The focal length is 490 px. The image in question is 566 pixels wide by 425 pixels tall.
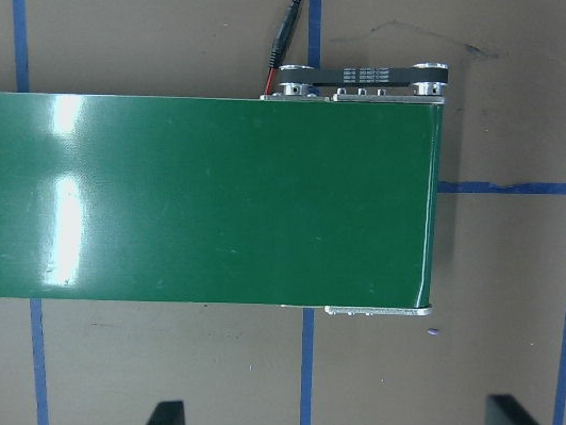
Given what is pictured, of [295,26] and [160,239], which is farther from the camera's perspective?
[295,26]

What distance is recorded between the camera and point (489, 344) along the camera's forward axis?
443mm

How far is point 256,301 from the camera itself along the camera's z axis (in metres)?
0.369

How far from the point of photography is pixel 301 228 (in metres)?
0.365

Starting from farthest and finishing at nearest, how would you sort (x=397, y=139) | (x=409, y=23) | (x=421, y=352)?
(x=421, y=352), (x=409, y=23), (x=397, y=139)

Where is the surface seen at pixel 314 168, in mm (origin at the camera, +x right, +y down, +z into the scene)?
(23, -32, 359)

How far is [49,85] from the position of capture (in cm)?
41.9

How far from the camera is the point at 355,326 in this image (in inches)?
17.45

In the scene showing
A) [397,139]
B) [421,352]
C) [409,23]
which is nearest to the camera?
[397,139]

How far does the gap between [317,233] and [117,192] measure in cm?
15.0

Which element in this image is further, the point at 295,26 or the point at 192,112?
the point at 295,26

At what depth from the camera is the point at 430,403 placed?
1.483 ft

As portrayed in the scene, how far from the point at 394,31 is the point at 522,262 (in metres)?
0.231

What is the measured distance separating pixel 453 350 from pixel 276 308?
0.168 meters

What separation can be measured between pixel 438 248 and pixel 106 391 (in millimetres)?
330

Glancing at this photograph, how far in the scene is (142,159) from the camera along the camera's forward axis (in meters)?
0.362

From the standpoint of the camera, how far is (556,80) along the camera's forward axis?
0.411m

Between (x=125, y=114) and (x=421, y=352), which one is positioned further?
(x=421, y=352)

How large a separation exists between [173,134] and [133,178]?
44 millimetres

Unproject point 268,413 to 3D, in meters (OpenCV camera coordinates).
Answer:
(-0.013, 0.188, 0.456)

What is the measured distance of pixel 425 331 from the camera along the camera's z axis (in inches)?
17.43

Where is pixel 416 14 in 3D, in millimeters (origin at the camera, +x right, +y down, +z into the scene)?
(110, -163, 406)

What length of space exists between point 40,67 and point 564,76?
1.438ft
